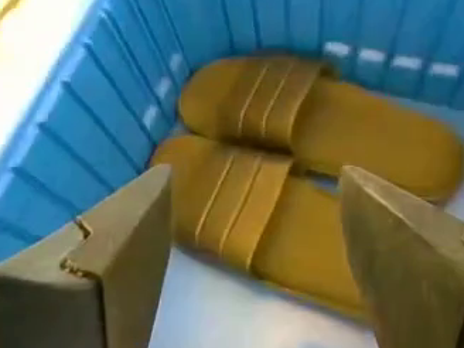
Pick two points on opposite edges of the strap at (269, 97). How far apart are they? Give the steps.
Physical size ≈ 8.6 cm
Endpoints: (248, 140), (291, 57)
Size in pixels = √((291 − 248)² + (140 − 57)²) = 93 px
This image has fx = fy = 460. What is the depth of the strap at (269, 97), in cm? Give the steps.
Depth = focal length × physical size / size in pixels = 460 × 8.6 / 93 = 42.5 cm
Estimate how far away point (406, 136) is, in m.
0.383
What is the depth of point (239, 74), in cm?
42.2
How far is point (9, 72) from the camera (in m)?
1.727
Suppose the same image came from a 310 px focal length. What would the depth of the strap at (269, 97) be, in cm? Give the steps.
Depth = focal length × physical size / size in pixels = 310 × 8.6 / 93 = 28.7 cm
